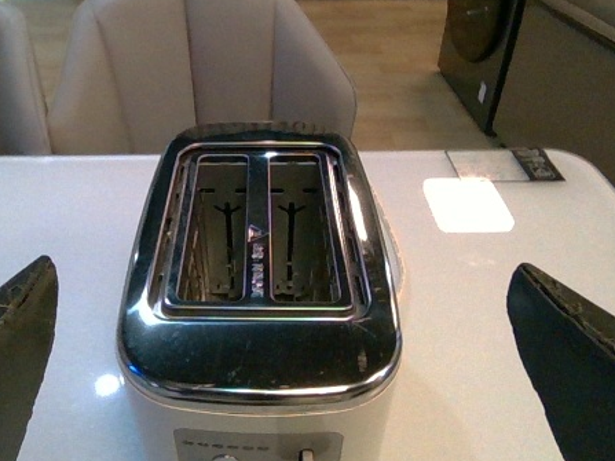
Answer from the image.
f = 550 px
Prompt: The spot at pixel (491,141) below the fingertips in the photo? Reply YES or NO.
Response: NO

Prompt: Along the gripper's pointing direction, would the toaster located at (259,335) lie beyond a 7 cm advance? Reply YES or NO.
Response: YES

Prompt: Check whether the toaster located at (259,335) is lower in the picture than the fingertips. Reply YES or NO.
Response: YES

